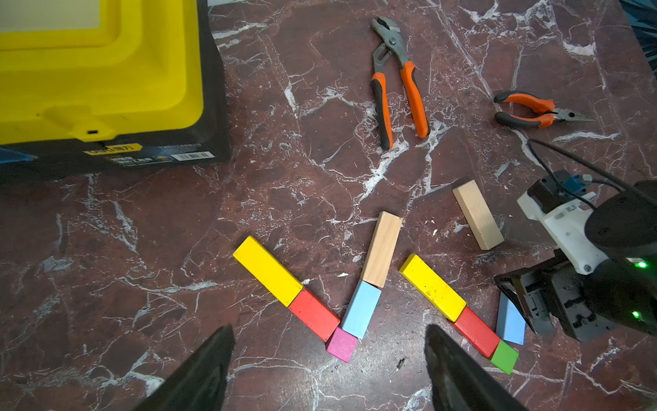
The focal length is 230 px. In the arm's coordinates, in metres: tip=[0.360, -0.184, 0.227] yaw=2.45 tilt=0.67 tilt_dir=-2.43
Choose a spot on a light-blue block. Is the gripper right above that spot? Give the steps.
Light-blue block: pixel (361, 310)
Where the gripper would land: (306, 277)
Error right in the picture ≈ 0.069 m
Error up in the picture ≈ -0.035 m
Picture right, in the arm's axes = (cos(yaw), sin(yaw)) = (cos(2.45), sin(2.45)) = (-0.770, 0.638)
Picture up, in the arm's axes = (-sin(yaw), cos(yaw)) = (-0.638, -0.770)
Move = error right × picture right + error up × picture up = 0.069 × (-0.770, 0.638) + (-0.035) × (-0.638, -0.770) = (-0.031, 0.071) m
Target = tip + move = (0.360, -0.184) + (-0.031, 0.071) = (0.329, -0.113) m
Distance to move = √((-0.031)² + 0.071²) = 0.077 m
Lined up (within 0.02 m)? 0.077 ≥ 0.02, so no
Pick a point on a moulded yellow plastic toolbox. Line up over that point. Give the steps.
Moulded yellow plastic toolbox: pixel (99, 71)
Where the gripper would land: (306, 277)
Error right in the picture ≈ -0.131 m
Error up in the picture ≈ 0.130 m
Picture right, in the arm's axes = (cos(yaw), sin(yaw)) = (cos(2.45), sin(2.45)) = (-0.770, 0.638)
Picture up, in the arm's axes = (-sin(yaw), cos(yaw)) = (-0.638, -0.770)
Move = error right × picture right + error up × picture up = -0.131 × (-0.770, 0.638) + 0.130 × (-0.638, -0.770) = (0.018, -0.184) m
Target = tip + move = (0.360, -0.184) + (0.018, -0.184) = (0.378, -0.368) m
Distance to move = √(0.018² + (-0.184)²) = 0.185 m
Lined up before moving (within 0.02 m)? 0.185 ≥ 0.02, so no
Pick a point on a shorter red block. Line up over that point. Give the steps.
Shorter red block: pixel (315, 315)
Where the gripper would land: (306, 277)
Error right in the picture ≈ 0.011 m
Error up in the picture ≈ -0.039 m
Picture right, in the arm's axes = (cos(yaw), sin(yaw)) = (cos(2.45), sin(2.45)) = (-0.770, 0.638)
Picture up, in the arm's axes = (-sin(yaw), cos(yaw)) = (-0.638, -0.770)
Move = error right × picture right + error up × picture up = 0.011 × (-0.770, 0.638) + (-0.039) × (-0.638, -0.770) = (0.016, 0.037) m
Target = tip + move = (0.360, -0.184) + (0.016, 0.037) = (0.376, -0.147) m
Distance to move = √(0.016² + 0.037²) = 0.040 m
Lined up before moving (within 0.02 m)? 0.040 ≥ 0.02, so no
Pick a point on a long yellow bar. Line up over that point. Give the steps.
Long yellow bar: pixel (266, 271)
Where the gripper would land: (306, 277)
Error right in the picture ≈ -0.050 m
Error up in the picture ≈ 0.010 m
Picture right, in the arm's axes = (cos(yaw), sin(yaw)) = (cos(2.45), sin(2.45)) = (-0.770, 0.638)
Picture up, in the arm's axes = (-sin(yaw), cos(yaw)) = (-0.638, -0.770)
Move = error right × picture right + error up × picture up = -0.050 × (-0.770, 0.638) + 0.010 × (-0.638, -0.770) = (0.032, -0.040) m
Target = tip + move = (0.360, -0.184) + (0.032, -0.040) = (0.392, -0.224) m
Distance to move = √(0.032² + (-0.040)²) = 0.051 m
Lined up before moving (within 0.02 m)? 0.051 ≥ 0.02, so no
